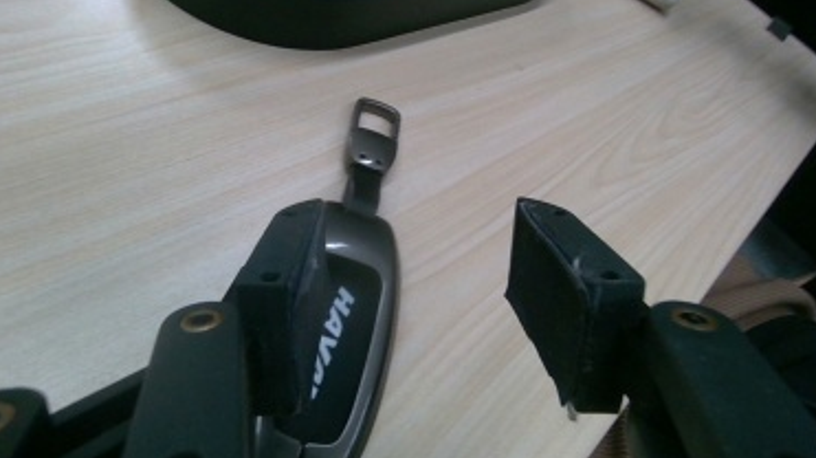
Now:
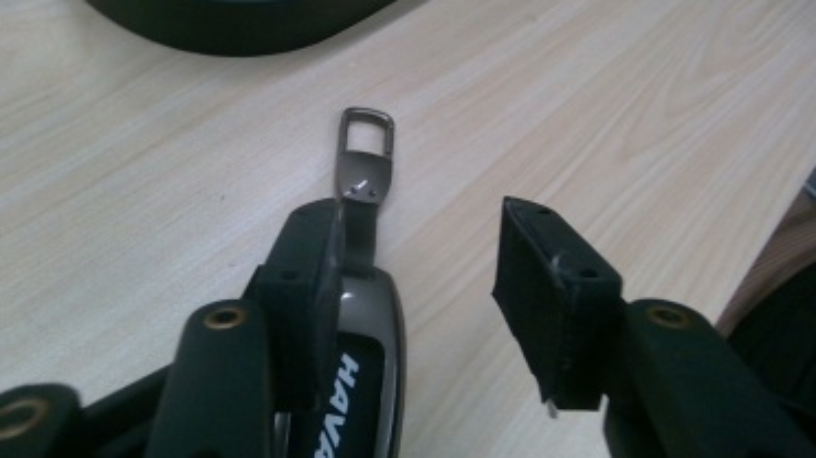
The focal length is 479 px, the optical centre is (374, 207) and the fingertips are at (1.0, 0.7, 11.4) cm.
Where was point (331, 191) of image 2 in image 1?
[340, 160]
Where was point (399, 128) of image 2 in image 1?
[403, 125]
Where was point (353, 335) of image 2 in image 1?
[353, 265]
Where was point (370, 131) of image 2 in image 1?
[379, 121]
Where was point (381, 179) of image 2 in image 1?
[387, 154]
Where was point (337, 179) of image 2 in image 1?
[347, 149]
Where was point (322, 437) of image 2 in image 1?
[316, 360]
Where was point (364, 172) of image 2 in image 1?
[372, 146]
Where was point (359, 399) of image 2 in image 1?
[352, 330]
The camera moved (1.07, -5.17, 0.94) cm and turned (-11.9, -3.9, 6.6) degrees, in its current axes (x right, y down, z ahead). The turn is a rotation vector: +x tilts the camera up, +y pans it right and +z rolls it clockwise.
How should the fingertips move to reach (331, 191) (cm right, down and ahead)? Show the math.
Same point in image 1: (340, 160)
Lens distortion: small
Without the rotation = (340, 160) rotated by (11.9, 3.9, -6.6) degrees = (361, 59)
Disparity in y = 59 - 191 = -132 px
Pixels from centre = 59 - 207 = -148 px
Depth = (focal length · move down - pixels from centre · move ahead) / disparity = (479 · (-5.17) - (-148) · 0.94) / (-132) = (-2476.43 - (-139.12)) / (-132) = -2337.31 / (-132) = 17.7 cm
Right of the camera = (x - centre x) · depth / focal length = (331 - 374) · 17.7 / 479 = -1.6 cm
Down from the camera = (y - centre y) · depth / focal length = (191 - 207) · 17.7 / 479 = -0.6 cm
Offset = (right, down, depth) - fingertips = (-1.6, -0.6, 17.7) - (1.0, 0.7, 11.4) = (-2.6, -1.3, 6.3) cm
Would the fingertips close on that exact spot? no
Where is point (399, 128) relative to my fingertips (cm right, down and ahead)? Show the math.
Same point in image 1: (403, 125)
Lens distortion: small
Without the rotation = (403, 125) rotated by (11.9, 3.9, -6.6) degrees = (422, 12)
Disparity in y = 12 - 128 = -116 px
Pixels from centre = 12 - 207 = -195 px
Depth = (focal length · move down - pixels from centre · move ahead) / disparity = (479 · (-5.17) - (-195) · 0.94) / (-116) = (-2476.43 - (-183.3)) / (-116) = -2293.13 / (-116) = 19.8 cm
Right of the camera = (x - centre x) · depth / focal length = (399 - 374) · 19.8 / 479 = 1.0 cm
Down from the camera = (y - centre y) · depth / focal length = (128 - 207) · 19.8 / 479 = -3.3 cm
Offset = (right, down, depth) - fingertips = (1.0, -3.3, 19.8) - (1.0, 0.7, 11.4) = (0.0, -4.0, 8.4) cm
Would the fingertips close on that exact spot? no
